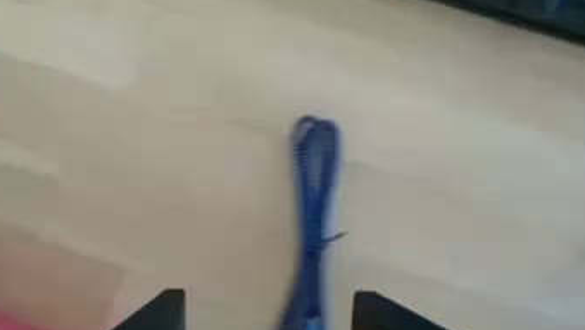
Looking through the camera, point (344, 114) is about 0.319 m away.
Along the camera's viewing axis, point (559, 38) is 0.333 m out.
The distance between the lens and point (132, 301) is 0.295 m.
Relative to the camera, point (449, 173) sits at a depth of 0.320 m.
